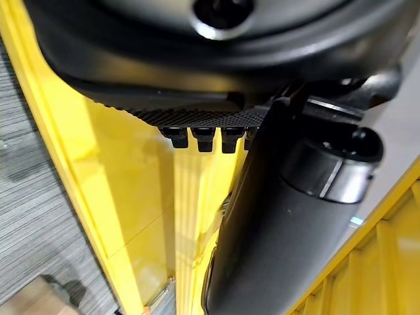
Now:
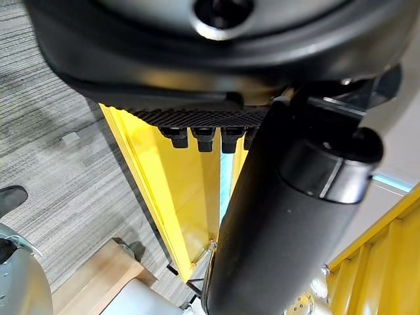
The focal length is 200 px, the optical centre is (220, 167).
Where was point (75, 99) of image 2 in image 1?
[9, 103]
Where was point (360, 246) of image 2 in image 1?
[323, 279]
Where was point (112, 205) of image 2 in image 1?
[44, 233]
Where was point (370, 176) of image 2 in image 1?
on the gripper
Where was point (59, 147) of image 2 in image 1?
out of view
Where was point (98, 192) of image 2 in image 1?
[25, 216]
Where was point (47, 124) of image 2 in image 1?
out of view
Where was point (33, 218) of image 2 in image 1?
out of view
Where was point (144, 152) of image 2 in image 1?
[85, 168]
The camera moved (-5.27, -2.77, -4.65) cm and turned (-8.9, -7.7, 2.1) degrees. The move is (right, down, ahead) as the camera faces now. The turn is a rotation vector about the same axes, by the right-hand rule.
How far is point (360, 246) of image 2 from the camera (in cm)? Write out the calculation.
Same point in image 1: (323, 279)
Lens distortion: small
Without the rotation = (323, 279) rotated by (8.9, 7.7, -2.1) degrees = (354, 244)
Disparity in x = 354 - 360 = -6 px, too small to triangulate
Depth: about 86.5 cm
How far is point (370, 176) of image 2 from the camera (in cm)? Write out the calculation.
Same point in image 1: it moves with the camera, so can't triangulate
Depth: about 4.8 cm
